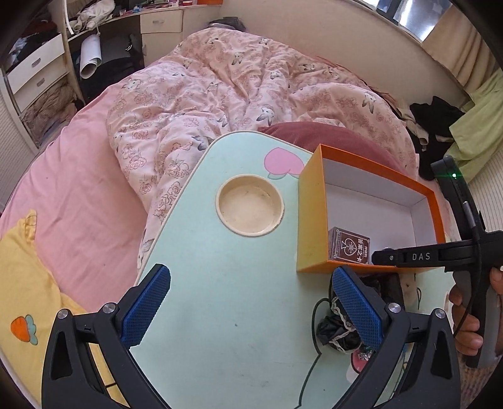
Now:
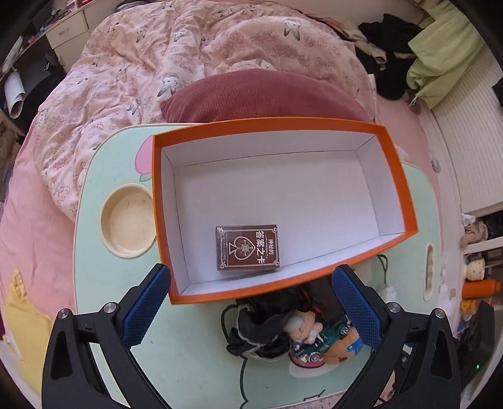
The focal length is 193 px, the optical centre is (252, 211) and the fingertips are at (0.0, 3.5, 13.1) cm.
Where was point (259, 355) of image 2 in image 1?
[341, 344]
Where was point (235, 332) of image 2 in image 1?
[331, 318]
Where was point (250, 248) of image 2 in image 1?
[354, 248]
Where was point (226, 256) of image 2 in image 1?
[339, 250]
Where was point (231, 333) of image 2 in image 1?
[325, 321]
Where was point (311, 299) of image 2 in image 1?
[387, 294]
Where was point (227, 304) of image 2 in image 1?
[321, 297]
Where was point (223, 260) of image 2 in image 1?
[336, 252]
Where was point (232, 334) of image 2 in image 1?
[327, 321]
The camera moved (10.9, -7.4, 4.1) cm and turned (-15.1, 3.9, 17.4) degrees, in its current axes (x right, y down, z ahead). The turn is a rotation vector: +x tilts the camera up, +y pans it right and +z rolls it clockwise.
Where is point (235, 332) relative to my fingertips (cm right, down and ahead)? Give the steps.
Same point in image 1: (331, 318)
Lens distortion: noticeable, but triangulation still works here
Without the rotation = (331, 318) rotated by (15.1, -3.9, -17.4) degrees = (328, 235)
Parallax in y = 235 - 332 = -97 px
Pixels from centre = 235 - 211 = 24 px
Depth = (focal length * move down - pixels from centre * move ahead) / parallax = (193 * (-7.4) - 24 * 4.1) / (-97) = (-1428.2 - 98.4) / (-97) = -1526.6 / (-97) = 15.7 cm
Right of the camera ≈ -1.6 cm
Down from the camera ≈ 11.4 cm
Offset = (right, down, depth) - fingertips = (-1.6, 11.4, 15.7) - (0.0, 3.5, 13.1) = (-1.6, 7.9, 2.6) cm
Between the fingers? no
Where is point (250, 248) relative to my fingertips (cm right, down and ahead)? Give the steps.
Same point in image 1: (354, 248)
Lens distortion: too large to triangulate
Estimated depth ≈ 16.7 cm
Right of the camera = (x - centre x) * depth / focal length = (250 - 252) * 16.7 / 193 = -0.2 cm
Down from the camera = (y - centre y) * depth / focal length = (248 - 211) * 16.7 / 193 = 3.2 cm
Offset = (right, down, depth) - fingertips = (-0.2, 3.2, 16.7) - (0.0, 3.5, 13.1) = (-0.2, -0.3, 3.6) cm
Between the fingers? no
